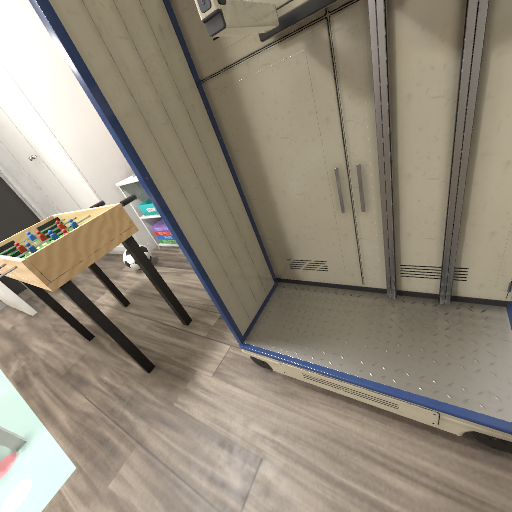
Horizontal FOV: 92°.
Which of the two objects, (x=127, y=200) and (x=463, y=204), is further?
(x=127, y=200)

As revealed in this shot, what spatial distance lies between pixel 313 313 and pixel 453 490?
0.529m

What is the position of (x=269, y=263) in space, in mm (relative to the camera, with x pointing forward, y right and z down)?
(1028, 57, 32)

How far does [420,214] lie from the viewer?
0.634 meters

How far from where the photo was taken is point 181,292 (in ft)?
5.257

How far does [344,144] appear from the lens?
0.620 meters

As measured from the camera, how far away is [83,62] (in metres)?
0.456

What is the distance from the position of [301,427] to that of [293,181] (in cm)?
76.4

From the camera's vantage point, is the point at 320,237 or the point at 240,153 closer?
the point at 240,153

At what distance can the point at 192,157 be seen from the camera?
67.7 centimetres

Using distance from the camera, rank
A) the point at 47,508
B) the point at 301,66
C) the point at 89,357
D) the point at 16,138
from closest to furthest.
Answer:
the point at 301,66, the point at 47,508, the point at 89,357, the point at 16,138

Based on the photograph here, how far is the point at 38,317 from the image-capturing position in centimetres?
201.7

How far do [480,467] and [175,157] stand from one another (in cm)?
105.6

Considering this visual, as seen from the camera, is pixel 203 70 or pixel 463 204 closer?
pixel 463 204

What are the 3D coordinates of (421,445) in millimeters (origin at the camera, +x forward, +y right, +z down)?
(640, 433, 496)

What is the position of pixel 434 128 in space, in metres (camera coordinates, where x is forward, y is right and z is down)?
(0.515, 0.376, -0.268)

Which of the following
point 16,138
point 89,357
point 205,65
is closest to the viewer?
point 205,65

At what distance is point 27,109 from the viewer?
164.6 centimetres

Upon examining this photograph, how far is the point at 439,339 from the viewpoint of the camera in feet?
2.235

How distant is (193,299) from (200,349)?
0.400 metres

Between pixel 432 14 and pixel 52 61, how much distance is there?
7.668 ft

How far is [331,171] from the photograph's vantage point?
2.211 ft

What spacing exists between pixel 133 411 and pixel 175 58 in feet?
4.084
